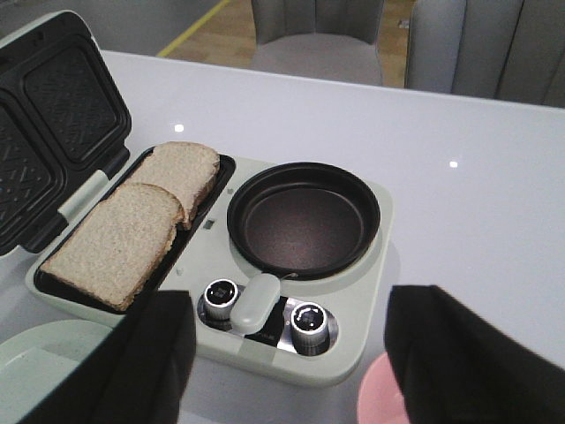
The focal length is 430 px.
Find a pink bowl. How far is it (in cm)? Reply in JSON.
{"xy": [381, 399], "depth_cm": 36.1}
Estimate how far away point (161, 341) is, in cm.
8.8
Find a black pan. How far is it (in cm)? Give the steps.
Location: (303, 218)
Edge pixels: (228, 221), (379, 221)
Apparent span = 379 - 228 = 151 px
Real span ≈ 16.0 cm
Distance = focal length * real span / apparent span = 430 * 16.0 / 151 = 45.6 cm
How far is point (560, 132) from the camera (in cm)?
66.5
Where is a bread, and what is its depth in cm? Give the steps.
Location: (126, 234)
Edge pixels: (80, 291), (158, 187)
Apparent span = sqrt((158 - 80)^2 + (291 - 187)^2) = 130 px
Real span ≈ 13.3 cm
Distance = focal length * real span / apparent span = 430 * 13.3 / 130 = 44.0 cm
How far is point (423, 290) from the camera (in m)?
0.104
